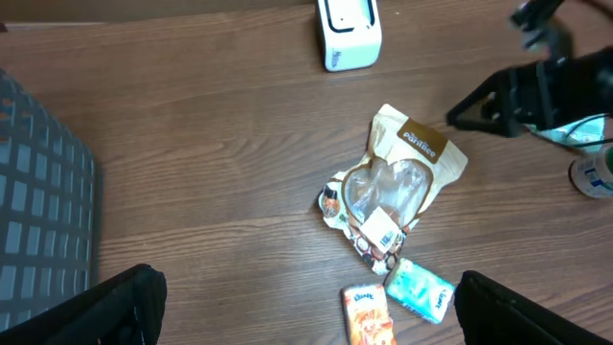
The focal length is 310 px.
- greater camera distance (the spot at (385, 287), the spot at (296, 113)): the spot at (296, 113)
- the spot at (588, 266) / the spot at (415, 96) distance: 13.6 in
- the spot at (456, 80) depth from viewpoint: 20.6 in
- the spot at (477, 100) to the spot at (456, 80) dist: 8.4 in
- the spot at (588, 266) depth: 17.0 in
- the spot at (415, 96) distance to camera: 20.1 in
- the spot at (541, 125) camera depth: 11.3 in
